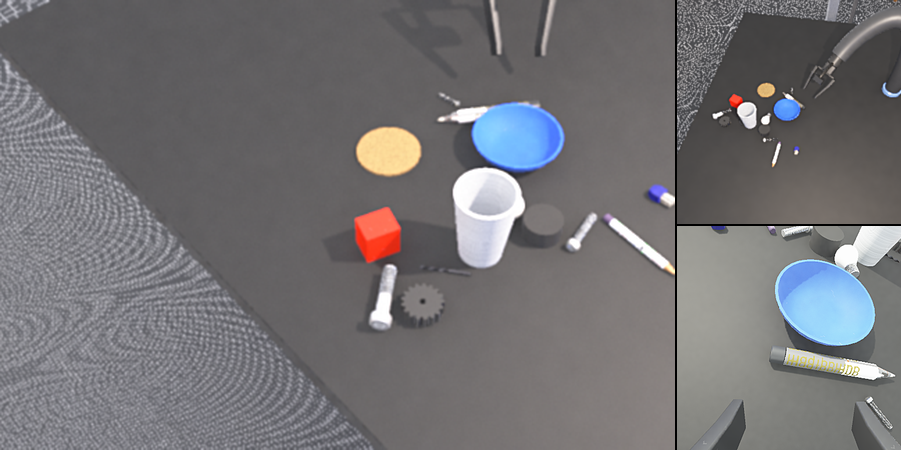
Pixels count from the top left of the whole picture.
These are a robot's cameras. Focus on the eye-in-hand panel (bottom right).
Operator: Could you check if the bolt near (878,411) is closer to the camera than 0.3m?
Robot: yes
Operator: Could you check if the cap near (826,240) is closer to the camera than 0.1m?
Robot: no
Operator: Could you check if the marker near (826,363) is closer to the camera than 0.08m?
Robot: no
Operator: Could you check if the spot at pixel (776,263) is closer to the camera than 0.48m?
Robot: yes
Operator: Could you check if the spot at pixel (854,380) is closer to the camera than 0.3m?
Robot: yes
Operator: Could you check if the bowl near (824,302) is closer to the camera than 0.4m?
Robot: yes
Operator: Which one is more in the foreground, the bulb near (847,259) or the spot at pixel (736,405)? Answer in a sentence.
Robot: That's the spot at pixel (736,405).
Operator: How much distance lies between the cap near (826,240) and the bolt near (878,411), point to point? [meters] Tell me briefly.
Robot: About 0.238m apart.
